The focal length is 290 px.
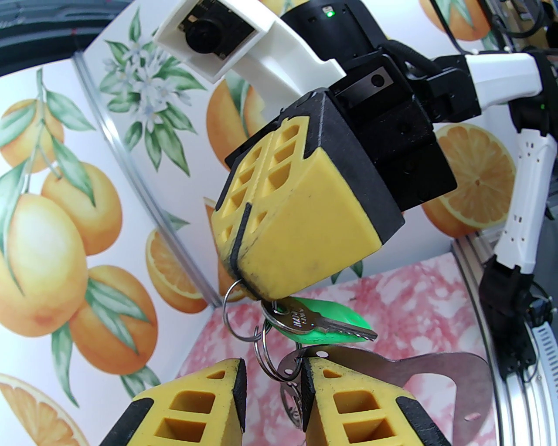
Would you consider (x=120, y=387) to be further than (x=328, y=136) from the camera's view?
Yes

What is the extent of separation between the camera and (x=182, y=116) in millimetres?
663

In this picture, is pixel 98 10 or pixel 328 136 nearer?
pixel 328 136

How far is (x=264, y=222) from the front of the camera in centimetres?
7.5

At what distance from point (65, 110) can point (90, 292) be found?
1.591ft

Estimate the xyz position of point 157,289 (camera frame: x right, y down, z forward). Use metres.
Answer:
(-0.315, 0.179, 0.750)

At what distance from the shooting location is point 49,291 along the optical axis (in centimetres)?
46.7

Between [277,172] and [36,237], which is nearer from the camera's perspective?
[277,172]

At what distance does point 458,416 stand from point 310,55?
1.517 ft

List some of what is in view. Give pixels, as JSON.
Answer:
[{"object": "silver metal key", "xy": [331, 329]}, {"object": "thin steel split ring", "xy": [223, 307]}, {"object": "dark grey flat metal keyring", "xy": [473, 379]}, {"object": "bright green plastic key tag", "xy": [344, 315]}]

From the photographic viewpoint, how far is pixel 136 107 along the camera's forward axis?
2.227 ft

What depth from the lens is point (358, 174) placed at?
8.9cm

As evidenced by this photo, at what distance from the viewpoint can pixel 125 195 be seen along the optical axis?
2.420 ft

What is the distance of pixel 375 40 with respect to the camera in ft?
0.557

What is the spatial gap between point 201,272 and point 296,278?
2.803 feet

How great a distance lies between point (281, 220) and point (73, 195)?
0.708 meters

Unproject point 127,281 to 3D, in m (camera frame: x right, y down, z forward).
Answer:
(-0.366, 0.145, 0.670)

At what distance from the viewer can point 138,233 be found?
2.448 ft
